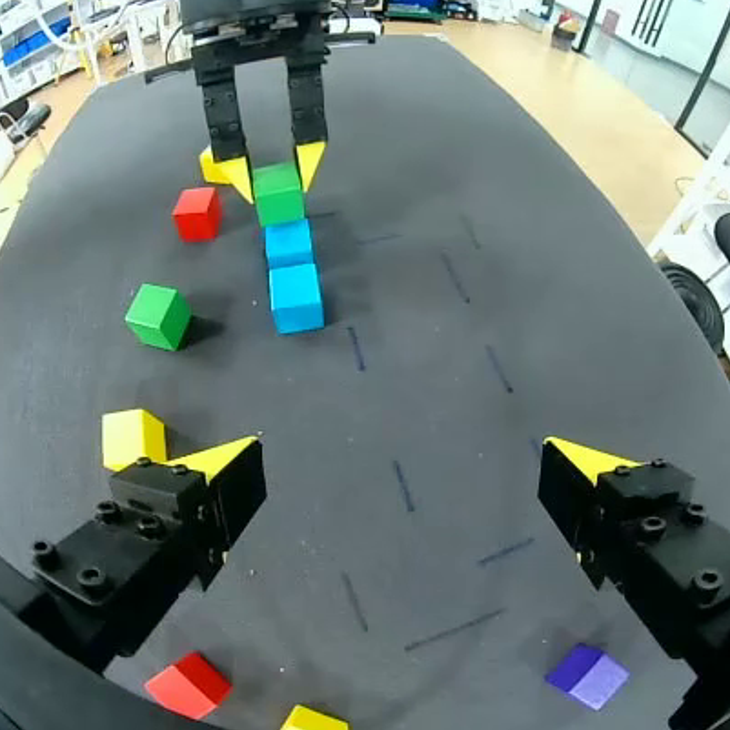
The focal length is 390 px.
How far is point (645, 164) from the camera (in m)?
1.951
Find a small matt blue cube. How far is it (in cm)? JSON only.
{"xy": [297, 303], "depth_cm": 21.6}
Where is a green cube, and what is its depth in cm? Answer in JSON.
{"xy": [159, 312], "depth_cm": 19.8}
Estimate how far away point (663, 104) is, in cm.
260.2
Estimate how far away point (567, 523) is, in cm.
8.2
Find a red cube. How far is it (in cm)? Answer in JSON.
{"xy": [199, 212], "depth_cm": 24.7}
